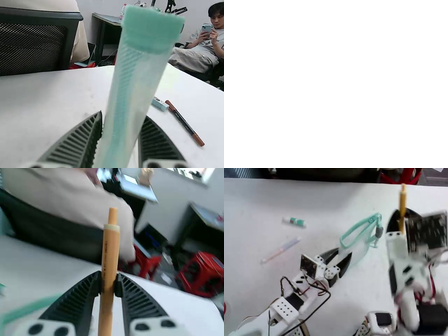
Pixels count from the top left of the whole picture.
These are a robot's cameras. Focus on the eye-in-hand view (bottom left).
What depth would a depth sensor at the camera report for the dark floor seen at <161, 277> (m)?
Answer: about 1.87 metres
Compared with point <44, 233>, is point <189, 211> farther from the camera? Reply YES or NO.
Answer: YES
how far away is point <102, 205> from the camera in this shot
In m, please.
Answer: about 0.51 metres
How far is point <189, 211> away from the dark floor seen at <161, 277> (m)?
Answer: about 1.10 metres
